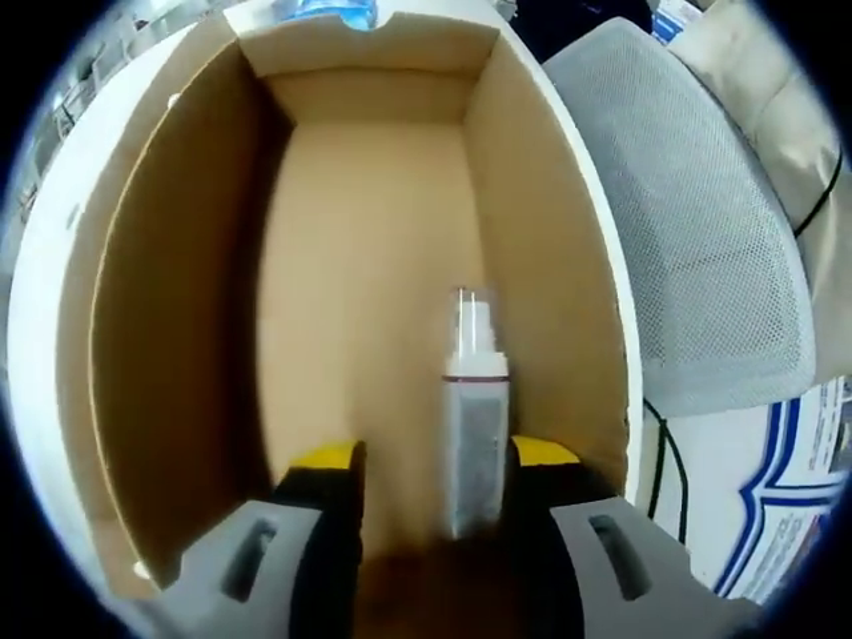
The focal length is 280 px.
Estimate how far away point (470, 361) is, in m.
0.116
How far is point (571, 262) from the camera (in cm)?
8.4
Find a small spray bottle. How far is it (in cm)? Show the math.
Location: (474, 426)
Endpoints: (443, 414), (509, 414)
Span in the image = 509 − 443 = 66 px
Actual span ≈ 2.8 cm
Distance = focal length × actual span / span in the image = 280 × 2.8 / 66 = 11.9 cm
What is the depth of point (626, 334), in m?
0.063
